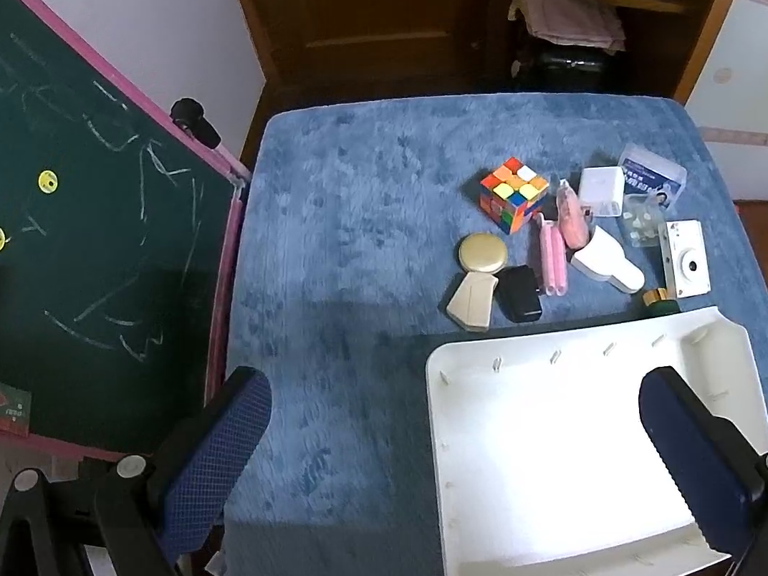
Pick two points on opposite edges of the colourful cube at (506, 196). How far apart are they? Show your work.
True span: about 7.0 cm
Endpoints: (489, 216), (532, 170)
Span in pixels = sqrt((532 - 489)^2 + (216 - 170)^2) = 63 px
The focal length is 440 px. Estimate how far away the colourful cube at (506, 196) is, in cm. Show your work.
Depth = focal length * true span / span in pixels = 440 * 7.0 / 63 = 48.9 cm
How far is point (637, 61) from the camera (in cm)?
101.3
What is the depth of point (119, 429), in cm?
37.6
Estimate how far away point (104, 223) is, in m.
0.42
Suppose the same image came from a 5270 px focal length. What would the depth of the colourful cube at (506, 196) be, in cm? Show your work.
Depth = focal length * true span / span in pixels = 5270 * 7.0 / 63 = 585.6 cm
